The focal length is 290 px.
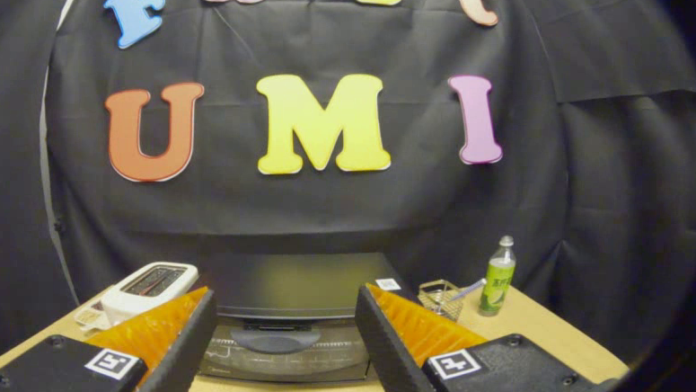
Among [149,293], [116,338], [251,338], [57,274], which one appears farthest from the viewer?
[57,274]

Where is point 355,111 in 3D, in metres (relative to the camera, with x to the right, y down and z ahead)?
(0.025, -0.256, 0.759)

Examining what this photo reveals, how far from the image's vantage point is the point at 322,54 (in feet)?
2.475

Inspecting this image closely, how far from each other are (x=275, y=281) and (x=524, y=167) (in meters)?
0.844

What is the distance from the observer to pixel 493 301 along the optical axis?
0.532m

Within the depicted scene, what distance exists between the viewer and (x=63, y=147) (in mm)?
555

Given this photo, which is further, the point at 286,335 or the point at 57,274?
the point at 57,274

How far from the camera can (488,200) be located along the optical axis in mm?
816

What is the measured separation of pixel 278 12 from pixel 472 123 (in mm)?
697

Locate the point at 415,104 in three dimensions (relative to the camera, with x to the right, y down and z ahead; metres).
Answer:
(0.200, -0.290, 0.786)

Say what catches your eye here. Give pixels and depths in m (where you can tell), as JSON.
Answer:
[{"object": "curved handle", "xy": [276, 341], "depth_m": 0.289}, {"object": "white pop-up toaster", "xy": [150, 288], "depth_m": 0.380}, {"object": "small wire basket", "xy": [440, 297]}, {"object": "upright green bottle", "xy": [497, 276], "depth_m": 0.523}]

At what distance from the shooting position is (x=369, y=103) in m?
0.768

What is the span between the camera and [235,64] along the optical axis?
2.306 ft

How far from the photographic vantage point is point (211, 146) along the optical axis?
67.7 cm

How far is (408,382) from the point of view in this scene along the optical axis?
0.074 m

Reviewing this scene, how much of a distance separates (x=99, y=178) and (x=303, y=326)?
745 mm

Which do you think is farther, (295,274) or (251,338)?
(295,274)

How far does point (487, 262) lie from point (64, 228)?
134.7 centimetres
